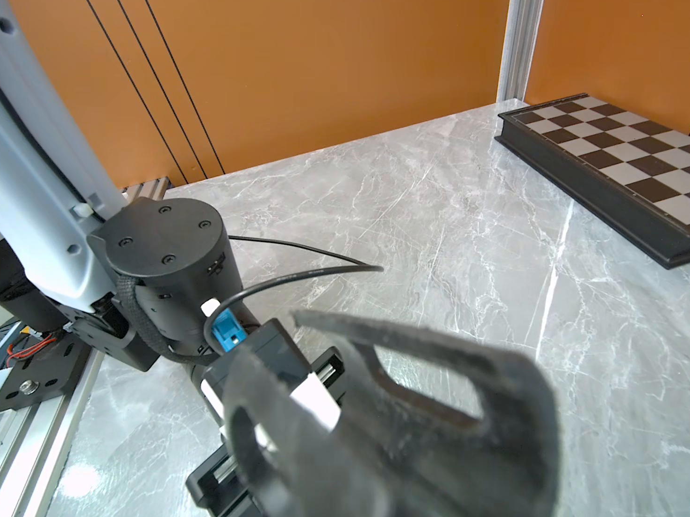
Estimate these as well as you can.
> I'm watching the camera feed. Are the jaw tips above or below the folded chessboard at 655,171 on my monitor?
below
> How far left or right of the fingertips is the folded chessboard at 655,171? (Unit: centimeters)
32.4 centimeters to the right
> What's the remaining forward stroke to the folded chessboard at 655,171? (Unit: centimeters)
29.8 centimeters
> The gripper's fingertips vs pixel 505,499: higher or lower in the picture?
higher
